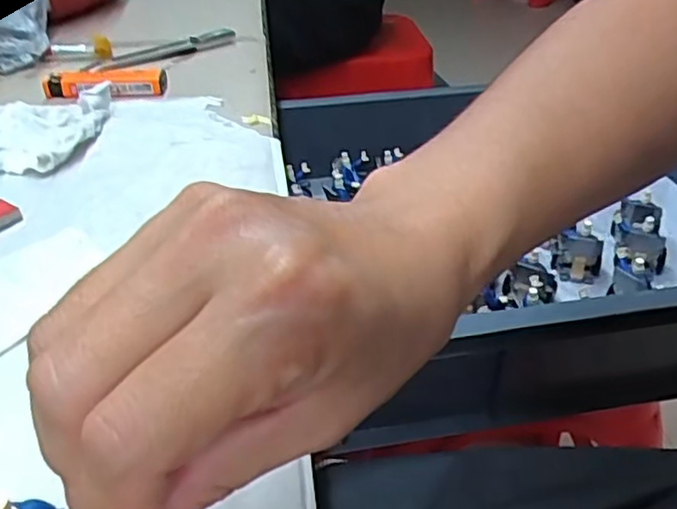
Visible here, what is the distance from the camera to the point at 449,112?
815mm

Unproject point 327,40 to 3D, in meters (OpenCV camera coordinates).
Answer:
(-0.019, -0.370, 1.148)

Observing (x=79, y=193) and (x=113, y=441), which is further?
(x=79, y=193)

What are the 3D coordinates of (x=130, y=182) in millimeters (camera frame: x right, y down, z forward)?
(-112, -39, 357)

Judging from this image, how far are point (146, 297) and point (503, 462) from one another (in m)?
0.282

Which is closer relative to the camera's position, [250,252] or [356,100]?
[250,252]

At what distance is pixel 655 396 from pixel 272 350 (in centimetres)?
50.7

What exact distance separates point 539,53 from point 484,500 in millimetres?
199

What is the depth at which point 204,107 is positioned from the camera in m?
0.431

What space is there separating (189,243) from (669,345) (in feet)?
1.707

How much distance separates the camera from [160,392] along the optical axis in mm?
113

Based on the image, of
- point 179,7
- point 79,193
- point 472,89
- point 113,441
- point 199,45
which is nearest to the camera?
point 113,441

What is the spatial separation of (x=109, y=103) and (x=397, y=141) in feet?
1.402

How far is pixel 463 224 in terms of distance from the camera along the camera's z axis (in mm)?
178

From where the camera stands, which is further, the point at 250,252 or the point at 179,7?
the point at 179,7

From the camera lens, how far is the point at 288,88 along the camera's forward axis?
123.6cm

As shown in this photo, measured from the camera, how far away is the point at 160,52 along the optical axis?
0.515 meters

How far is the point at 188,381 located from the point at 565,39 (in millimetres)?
206

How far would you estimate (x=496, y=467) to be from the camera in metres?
0.350

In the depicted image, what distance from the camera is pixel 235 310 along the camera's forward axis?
118 mm

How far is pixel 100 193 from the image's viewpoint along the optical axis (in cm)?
34.7

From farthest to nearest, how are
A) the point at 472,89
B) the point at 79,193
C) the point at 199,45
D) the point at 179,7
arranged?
the point at 472,89 → the point at 179,7 → the point at 199,45 → the point at 79,193

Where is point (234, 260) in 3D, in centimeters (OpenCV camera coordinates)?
(-2.0, 0.1, 12.5)
